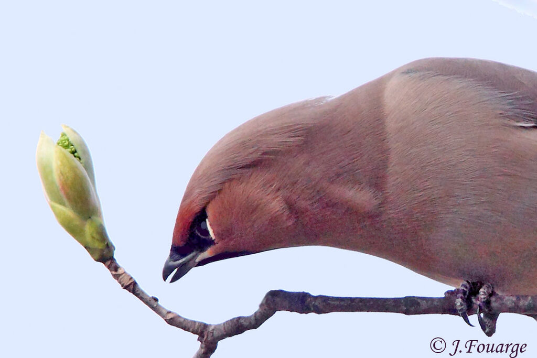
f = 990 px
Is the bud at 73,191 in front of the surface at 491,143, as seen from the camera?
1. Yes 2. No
1
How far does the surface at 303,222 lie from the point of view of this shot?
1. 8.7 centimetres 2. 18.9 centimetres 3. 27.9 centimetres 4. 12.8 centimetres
3
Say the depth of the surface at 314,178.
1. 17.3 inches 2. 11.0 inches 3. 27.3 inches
2
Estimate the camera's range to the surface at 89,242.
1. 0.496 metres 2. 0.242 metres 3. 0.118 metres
2
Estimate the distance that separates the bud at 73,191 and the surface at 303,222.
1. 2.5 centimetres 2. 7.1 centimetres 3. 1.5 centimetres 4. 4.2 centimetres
2
